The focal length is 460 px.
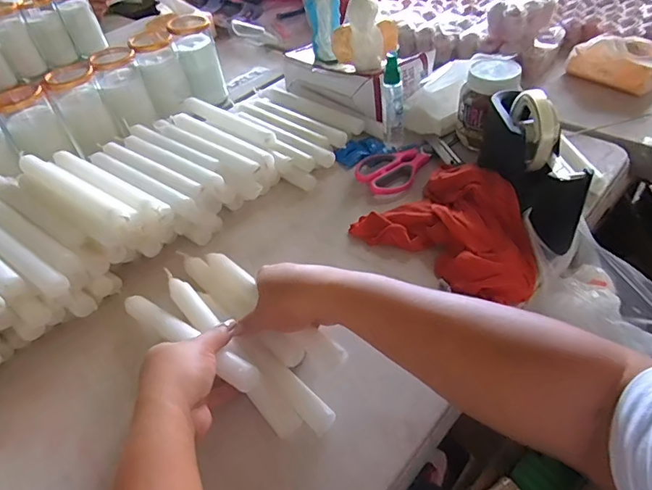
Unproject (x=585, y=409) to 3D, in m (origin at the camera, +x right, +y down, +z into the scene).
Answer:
(0.159, 0.101, 0.284)

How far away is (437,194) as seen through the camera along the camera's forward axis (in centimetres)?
55.8

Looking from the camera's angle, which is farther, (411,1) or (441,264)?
(411,1)

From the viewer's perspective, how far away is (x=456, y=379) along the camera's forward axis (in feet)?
1.08

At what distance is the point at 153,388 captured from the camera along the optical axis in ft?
1.06

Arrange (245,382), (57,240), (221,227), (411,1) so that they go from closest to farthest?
1. (245,382)
2. (57,240)
3. (221,227)
4. (411,1)

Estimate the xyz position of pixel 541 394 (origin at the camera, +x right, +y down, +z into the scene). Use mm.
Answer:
(138, 96, 297)

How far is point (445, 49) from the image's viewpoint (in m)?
0.86

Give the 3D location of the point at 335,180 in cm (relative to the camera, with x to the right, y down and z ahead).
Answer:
(1.3, -8.9, 63.7)

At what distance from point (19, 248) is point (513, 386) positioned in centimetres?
47.4

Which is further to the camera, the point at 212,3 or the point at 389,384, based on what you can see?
the point at 212,3

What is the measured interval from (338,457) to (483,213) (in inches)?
11.83

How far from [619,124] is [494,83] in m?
0.23

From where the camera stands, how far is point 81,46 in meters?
1.11

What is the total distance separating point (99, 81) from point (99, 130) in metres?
0.07

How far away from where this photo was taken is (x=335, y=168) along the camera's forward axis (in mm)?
655

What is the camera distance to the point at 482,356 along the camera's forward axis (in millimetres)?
314

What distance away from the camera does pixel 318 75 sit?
2.554 ft

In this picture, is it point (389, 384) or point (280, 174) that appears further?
point (280, 174)

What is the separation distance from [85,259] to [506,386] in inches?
16.63

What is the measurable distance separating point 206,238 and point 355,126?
10.88 inches

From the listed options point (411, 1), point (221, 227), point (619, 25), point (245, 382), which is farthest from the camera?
point (411, 1)

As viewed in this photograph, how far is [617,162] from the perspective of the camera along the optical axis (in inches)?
24.14
